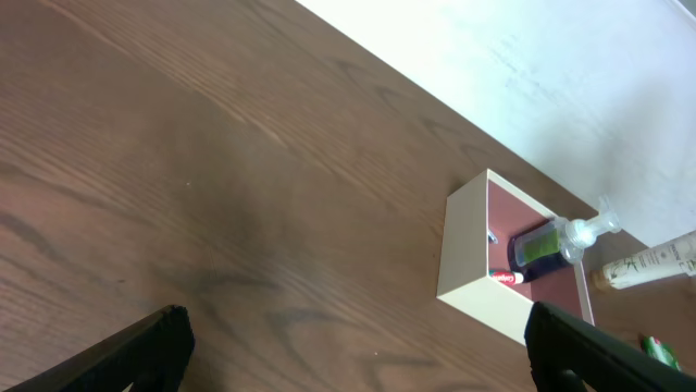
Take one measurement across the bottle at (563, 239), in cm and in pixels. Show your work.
Real span ≈ 7.0 cm
Endpoints: (554, 219), (574, 264)
Span in pixels = √((574 − 554)² + (264 − 219)²) = 49 px
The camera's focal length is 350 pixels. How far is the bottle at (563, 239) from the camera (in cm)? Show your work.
Distance = focal length × real span ÷ span in pixels = 350 × 7.0 ÷ 49 = 50.0 cm
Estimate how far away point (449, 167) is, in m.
0.644
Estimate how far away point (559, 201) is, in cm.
78.1
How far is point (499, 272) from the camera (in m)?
0.541
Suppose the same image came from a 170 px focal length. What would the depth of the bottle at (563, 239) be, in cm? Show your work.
Distance = focal length × real span ÷ span in pixels = 170 × 7.0 ÷ 49 = 24.3 cm
